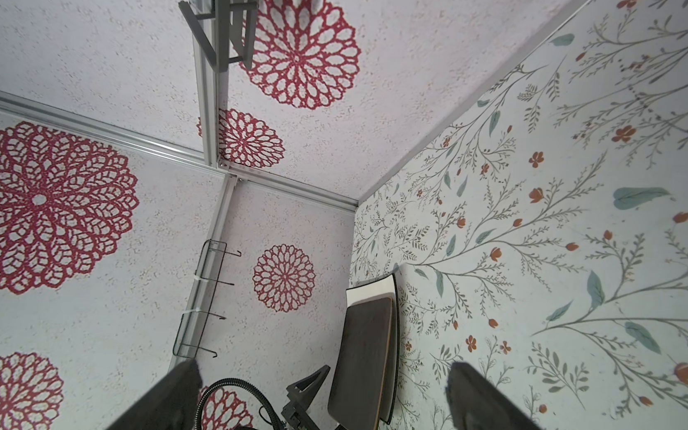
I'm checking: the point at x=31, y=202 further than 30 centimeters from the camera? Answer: Yes.
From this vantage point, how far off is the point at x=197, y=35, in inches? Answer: 13.6 inches.
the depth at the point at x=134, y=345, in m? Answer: 0.555 meters.
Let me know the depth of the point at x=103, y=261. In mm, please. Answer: 579 millimeters.
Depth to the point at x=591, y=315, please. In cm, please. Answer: 24.4 centimeters.
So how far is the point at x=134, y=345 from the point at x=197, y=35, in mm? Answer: 582 millimeters.
